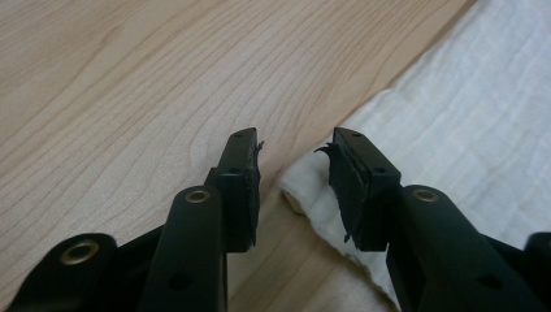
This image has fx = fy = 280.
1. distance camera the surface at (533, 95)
Around 133 millimeters.
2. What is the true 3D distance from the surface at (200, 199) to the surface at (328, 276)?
Looks like 61 millimeters.
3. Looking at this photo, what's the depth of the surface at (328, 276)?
About 106 millimeters.
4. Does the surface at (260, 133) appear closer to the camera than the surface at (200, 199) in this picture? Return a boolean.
false
